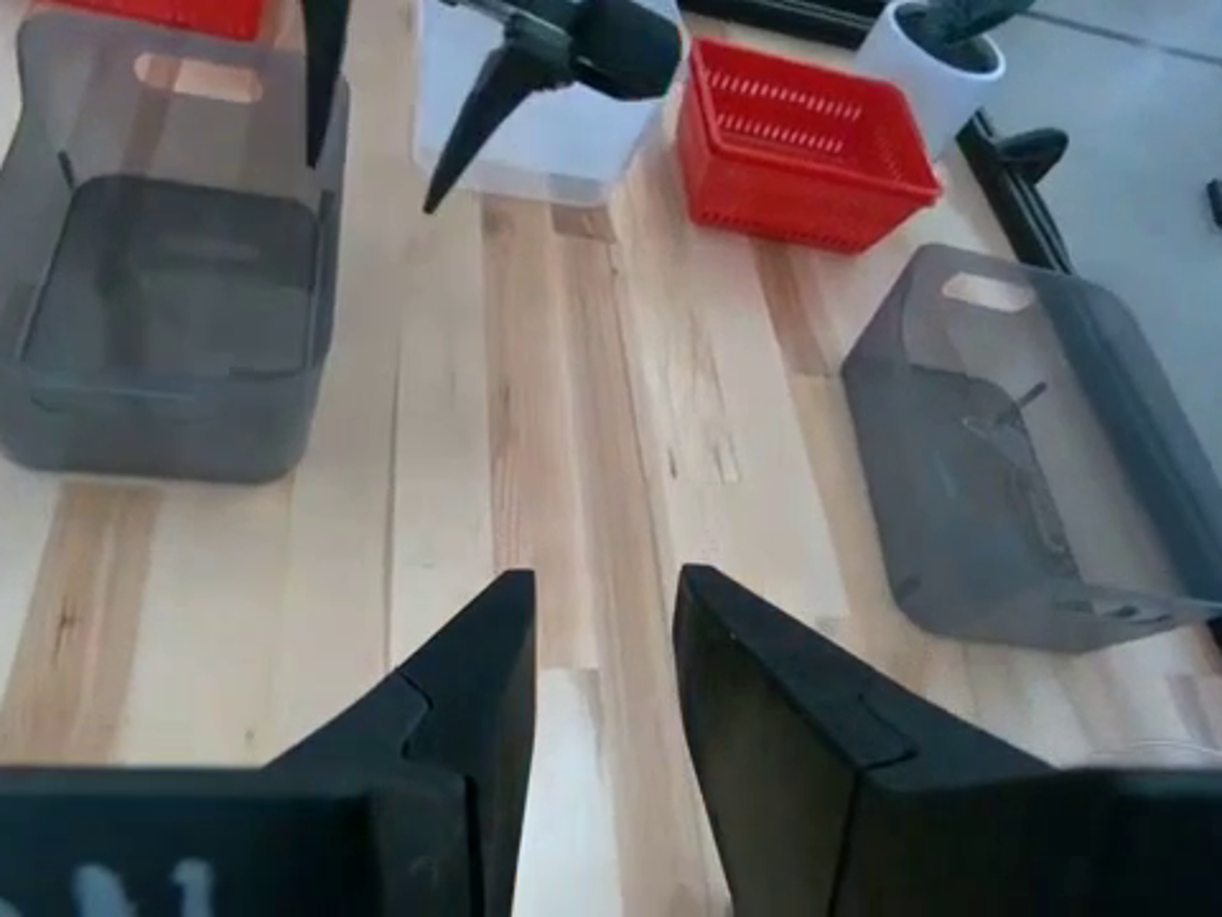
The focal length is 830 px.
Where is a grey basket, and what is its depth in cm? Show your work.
Position in the image: (1065, 546)
Edges: (993, 258), (1093, 648)
Span in pixels = √((1093 - 993)² + (648 - 258)²) = 403 px
Actual span ≈ 21.2 cm
Depth = focal length × actual span / span in pixels = 830 × 21.2 / 403 = 43.7 cm
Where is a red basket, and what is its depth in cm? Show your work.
Position in the image: (770, 113)
Edges: (681, 126), (935, 180)
Span in pixels = √((935 - 681)² + (180 - 126)²) = 260 px
Actual span ≈ 16.3 cm
Depth = focal length × actual span / span in pixels = 830 × 16.3 / 260 = 52.0 cm
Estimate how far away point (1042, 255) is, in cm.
59.4
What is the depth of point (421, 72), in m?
0.456
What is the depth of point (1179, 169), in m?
2.800
